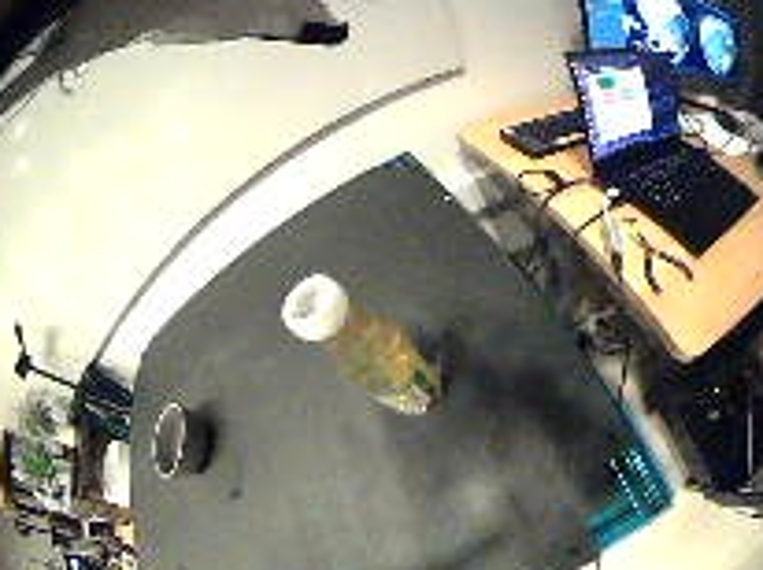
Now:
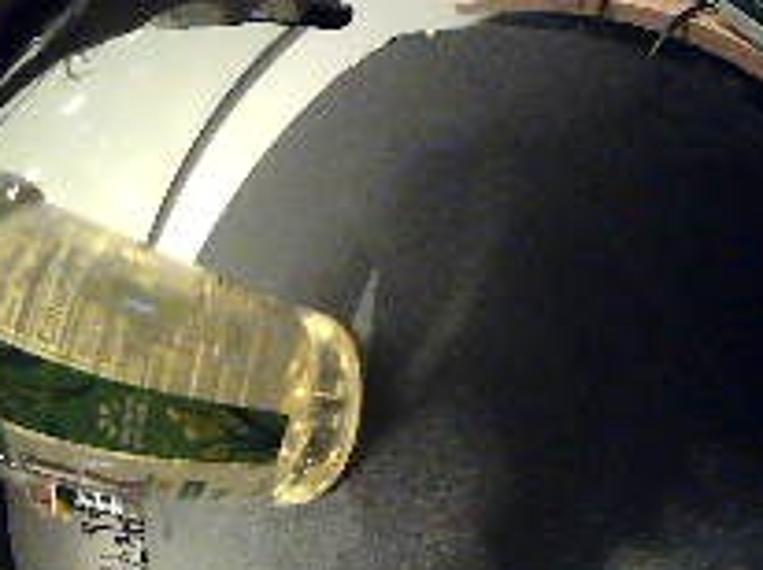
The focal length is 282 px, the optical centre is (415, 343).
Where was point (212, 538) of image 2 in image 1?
[343, 461]
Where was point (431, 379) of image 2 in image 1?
[459, 382]
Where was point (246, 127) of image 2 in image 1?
[282, 192]
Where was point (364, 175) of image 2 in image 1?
[423, 307]
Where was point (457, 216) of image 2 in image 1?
[463, 341]
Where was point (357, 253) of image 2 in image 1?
[428, 343]
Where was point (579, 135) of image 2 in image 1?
[498, 322]
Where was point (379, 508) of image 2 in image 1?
[447, 413]
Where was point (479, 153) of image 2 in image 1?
[470, 320]
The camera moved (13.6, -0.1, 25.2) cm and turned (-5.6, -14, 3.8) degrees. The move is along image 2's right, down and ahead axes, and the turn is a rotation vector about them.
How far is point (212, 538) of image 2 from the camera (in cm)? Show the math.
In image 1: (343, 461)
Lens distortion: too large to triangulate
Depth ≈ 13.5 cm
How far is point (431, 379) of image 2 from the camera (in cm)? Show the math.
In image 1: (459, 382)
Lens distortion: small
Without the rotation = (459, 382) rotated by (5.6, 14, -3.8) degrees = (535, 350)
Disparity in x = 535 - 431 = 104 px
Pixels from centre = 535 - 415 = 120 px
Depth = (focal length × move right - pixels from centre × move ahead) / disparity = (282 × 13.6 - 120 × 25.2) / 104 = (3835.2 - 3024) / 104 = 811.2 / 104 = 7.8 cm
